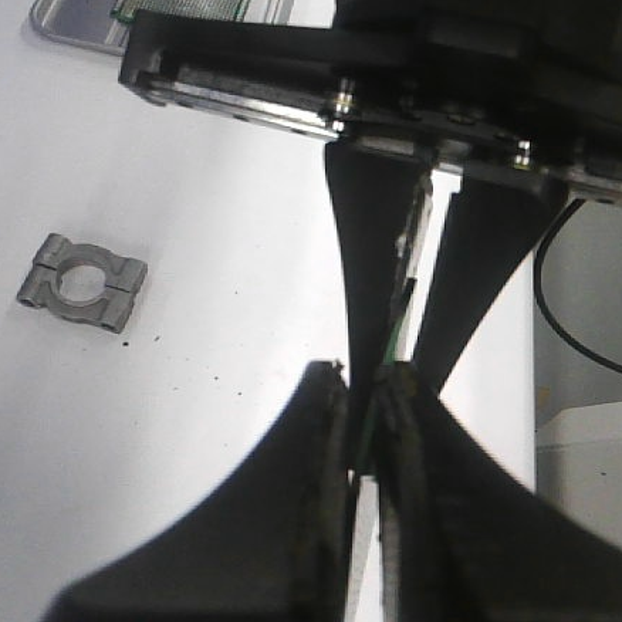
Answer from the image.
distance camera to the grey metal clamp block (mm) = 347
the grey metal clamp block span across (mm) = 54
